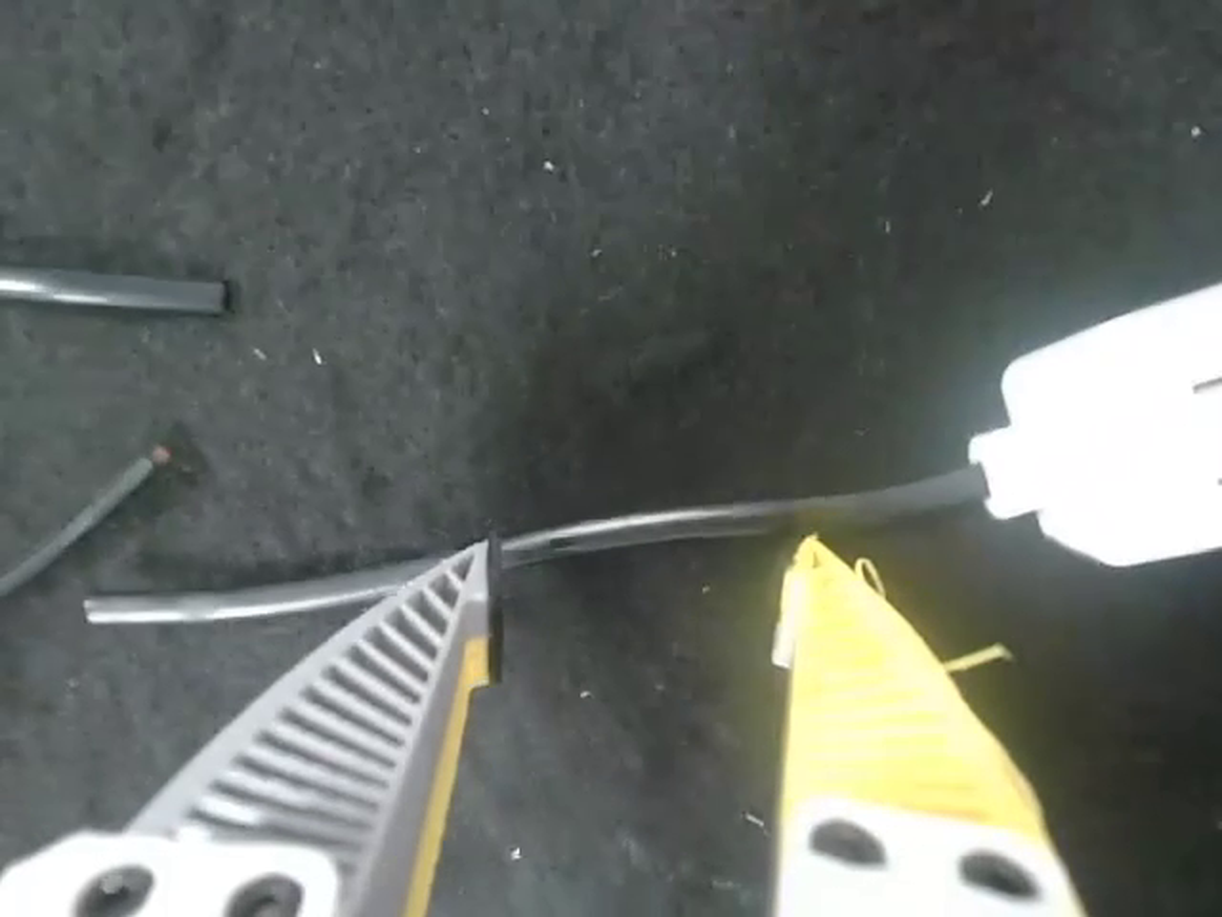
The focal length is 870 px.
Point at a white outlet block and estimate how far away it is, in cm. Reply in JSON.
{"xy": [1117, 449], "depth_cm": 10.8}
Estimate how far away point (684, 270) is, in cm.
12.9
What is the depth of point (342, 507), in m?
0.14
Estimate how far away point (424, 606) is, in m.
0.11
